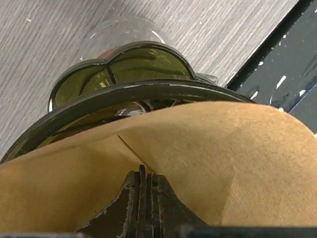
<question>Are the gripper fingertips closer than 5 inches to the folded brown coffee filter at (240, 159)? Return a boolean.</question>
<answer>True</answer>
